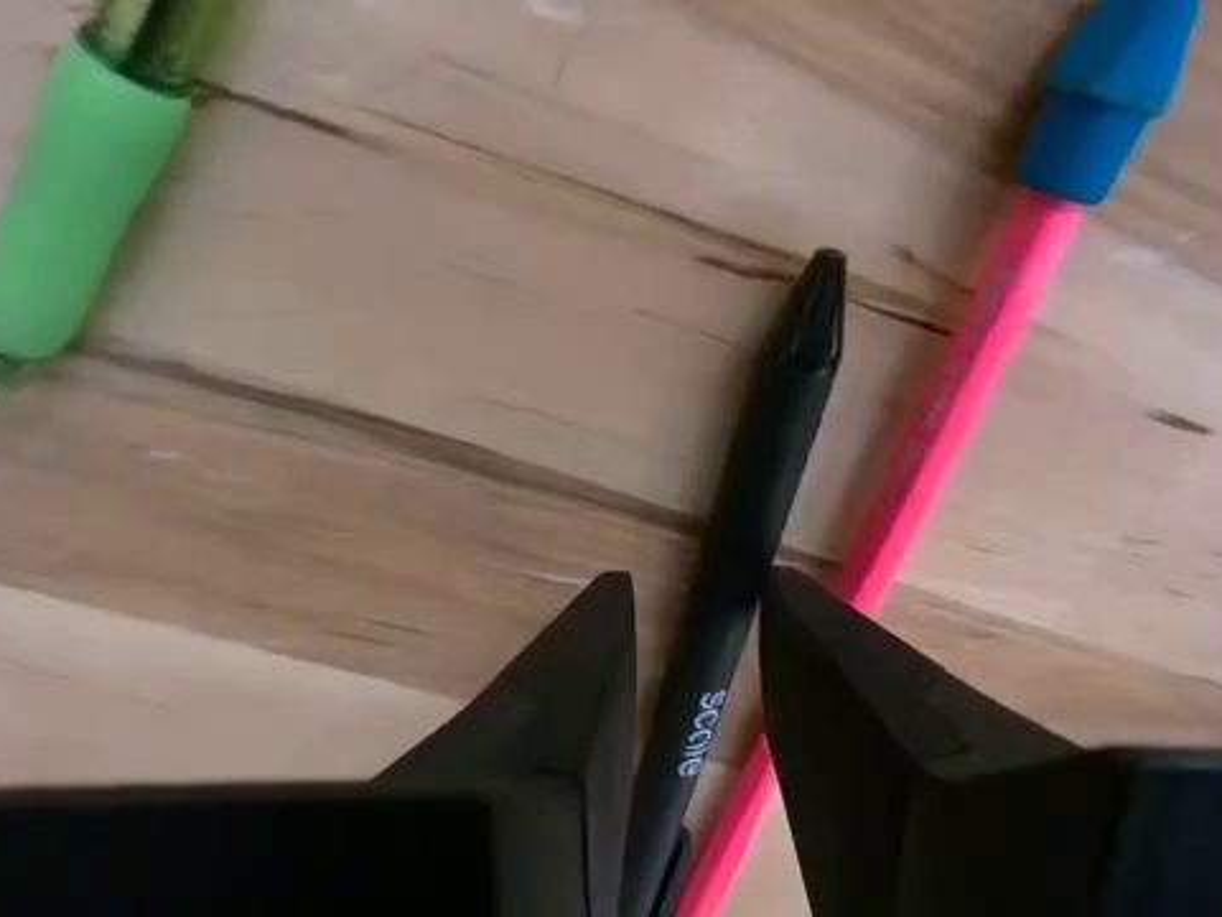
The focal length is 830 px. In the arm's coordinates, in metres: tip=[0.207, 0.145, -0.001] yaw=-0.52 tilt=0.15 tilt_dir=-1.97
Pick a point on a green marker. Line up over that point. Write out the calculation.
Green marker: at (72, 189)
Where the gripper would land: (686, 558)
Offset right in the picture ~ -0.066 m
Offset up in the picture ~ 0.052 m
Picture right, in the arm's axes = (cos(yaw), sin(yaw)) = (cos(-0.52), sin(-0.52)) = (0.868, -0.497)
Picture up, in the arm's axes = (-sin(yaw), cos(yaw)) = (0.497, 0.868)
Move = offset right * picture right + offset up * picture up = -0.066 * (0.868, -0.497) + 0.052 * (0.497, 0.868) = (-0.031, 0.078) m
Goal = tip + move = (0.207, 0.145) + (-0.031, 0.078) = (0.176, 0.223) m
Distance to move = sqrt((-0.031)**2 + 0.078**2) = 0.084 m
Lined up before moving (within 0.02 m)? 0.084 >= 0.02, so no
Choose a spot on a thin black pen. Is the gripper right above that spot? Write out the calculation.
Thin black pen: at (749, 520)
Where the gripper would land: (686, 558)
Offset right in the picture ~ 0.009 m
Offset up in the picture ~ 0.007 m
Picture right, in the arm's axes = (cos(yaw), sin(yaw)) = (cos(-0.52), sin(-0.52)) = (0.868, -0.497)
Picture up, in the arm's axes = (-sin(yaw), cos(yaw)) = (0.497, 0.868)
Move = offset right * picture right + offset up * picture up = 0.009 * (0.868, -0.497) + 0.007 * (0.497, 0.868) = (0.011, 0.002) m
Goal = tip + move = (0.207, 0.145) + (0.011, 0.002) = (0.218, 0.147) m
Distance to move = sqrt(0.011**2 + 0.002**2) = 0.011 m
Lined up (within 0.02 m)? 0.011 < 0.02, so yes
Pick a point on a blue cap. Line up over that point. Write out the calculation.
Blue cap: at (1093, 120)
Where the gripper would land: (686, 558)
Offset right in the picture ~ 0.042 m
Offset up in the picture ~ 0.058 m
Picture right, in the arm's axes = (cos(yaw), sin(yaw)) = (cos(-0.52), sin(-0.52)) = (0.868, -0.497)
Picture up, in the arm's axes = (-sin(yaw), cos(yaw)) = (0.497, 0.868)
Move = offset right * picture right + offset up * picture up = 0.042 * (0.868, -0.497) + 0.058 * (0.497, 0.868) = (0.065, 0.029) m
Goal = tip + move = (0.207, 0.145) + (0.065, 0.029) = (0.272, 0.174) m
Distance to move = sqrt(0.065**2 + 0.029**2) = 0.071 m
Lined up before moving (within 0.02 m)? 0.071 >= 0.02, so no
